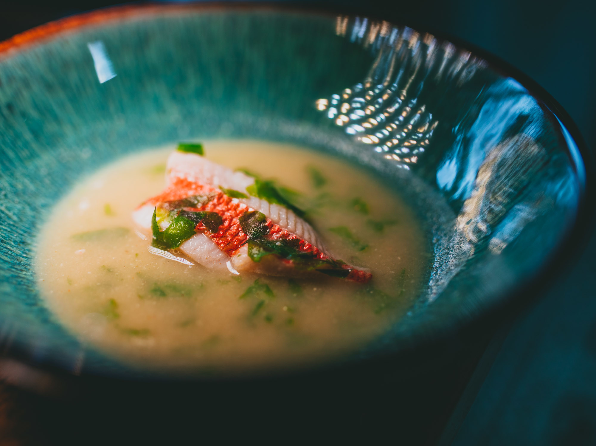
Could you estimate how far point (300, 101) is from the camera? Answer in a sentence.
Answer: In camera coordinates, point (300, 101) has a depth of 24.8 centimeters.
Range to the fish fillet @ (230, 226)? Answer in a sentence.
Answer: The fish fillet @ (230, 226) is at a depth of 18.2 centimeters.
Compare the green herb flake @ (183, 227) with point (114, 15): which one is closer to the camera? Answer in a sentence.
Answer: Between the green herb flake @ (183, 227) and point (114, 15), the lens is nearest to the green herb flake @ (183, 227).
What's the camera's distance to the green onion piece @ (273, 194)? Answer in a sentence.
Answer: The distance from the camera to the green onion piece @ (273, 194) is 20.3 centimeters.
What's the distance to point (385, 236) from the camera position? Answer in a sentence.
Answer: The estimated depth of point (385, 236) from the camera is 19.4 centimeters.
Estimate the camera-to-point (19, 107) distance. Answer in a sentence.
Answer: The camera is separated from point (19, 107) by 20.6 centimeters.
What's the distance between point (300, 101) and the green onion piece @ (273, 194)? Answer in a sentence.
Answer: The 3D distance between point (300, 101) and the green onion piece @ (273, 194) comes to 6.1 centimeters.
